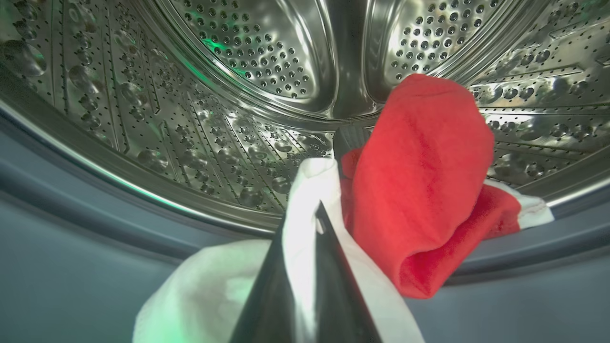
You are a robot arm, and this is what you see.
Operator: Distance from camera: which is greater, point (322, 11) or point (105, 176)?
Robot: point (322, 11)
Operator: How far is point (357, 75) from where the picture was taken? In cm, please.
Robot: 33.0
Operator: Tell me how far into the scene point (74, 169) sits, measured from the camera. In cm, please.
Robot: 11.0
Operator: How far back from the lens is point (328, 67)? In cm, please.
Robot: 32.8
